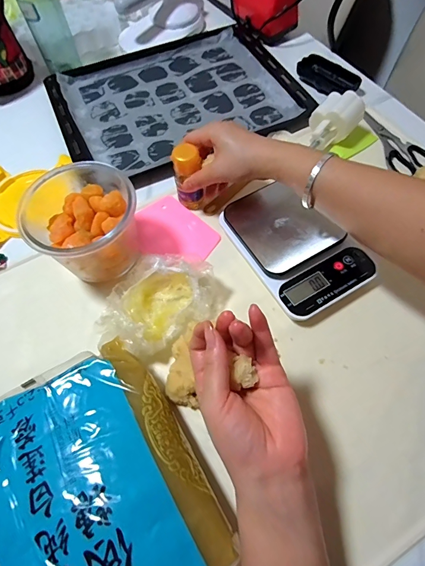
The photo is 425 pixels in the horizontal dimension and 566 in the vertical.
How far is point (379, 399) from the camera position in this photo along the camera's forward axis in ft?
1.21

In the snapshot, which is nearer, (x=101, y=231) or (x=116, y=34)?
(x=101, y=231)

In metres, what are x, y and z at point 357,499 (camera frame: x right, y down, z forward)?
(0.138, 0.206, 0.329)

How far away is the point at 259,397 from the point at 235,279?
19.1 cm

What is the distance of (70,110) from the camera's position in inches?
22.79

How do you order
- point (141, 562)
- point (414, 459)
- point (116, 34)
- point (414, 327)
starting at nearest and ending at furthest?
point (141, 562)
point (414, 459)
point (414, 327)
point (116, 34)

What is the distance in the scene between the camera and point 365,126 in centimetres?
55.7

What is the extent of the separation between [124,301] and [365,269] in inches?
11.33

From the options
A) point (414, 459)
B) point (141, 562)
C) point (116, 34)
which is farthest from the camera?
point (116, 34)

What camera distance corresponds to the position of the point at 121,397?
329 millimetres

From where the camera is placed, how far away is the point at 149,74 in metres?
0.64

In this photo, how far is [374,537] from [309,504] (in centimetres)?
12.8

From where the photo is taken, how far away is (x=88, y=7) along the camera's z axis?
698 millimetres

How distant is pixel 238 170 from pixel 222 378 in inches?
9.52

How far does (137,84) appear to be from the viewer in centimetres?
62.7

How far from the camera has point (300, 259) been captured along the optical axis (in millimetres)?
414

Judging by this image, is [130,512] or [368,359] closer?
[130,512]

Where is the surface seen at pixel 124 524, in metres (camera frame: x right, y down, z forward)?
(-0.070, 0.192, 0.275)

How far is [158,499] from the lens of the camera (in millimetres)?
286

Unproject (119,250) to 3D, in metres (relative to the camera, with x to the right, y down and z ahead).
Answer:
(-0.106, -0.037, 0.393)

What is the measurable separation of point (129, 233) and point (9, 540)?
1.009ft

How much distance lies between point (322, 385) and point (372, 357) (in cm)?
6.6
